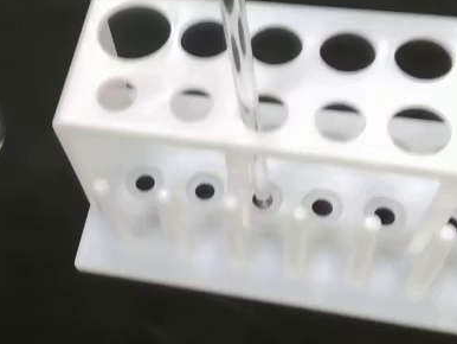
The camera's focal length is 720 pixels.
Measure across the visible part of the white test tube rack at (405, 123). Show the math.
Actual size ≈ 13.2 cm
Edge pixels: (293, 305), (319, 7)
Size in the image = √((319 - 293)² + (305 - 7)²) = 299 px
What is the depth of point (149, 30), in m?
0.411
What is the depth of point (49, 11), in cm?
42.6
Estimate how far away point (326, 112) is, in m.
0.373
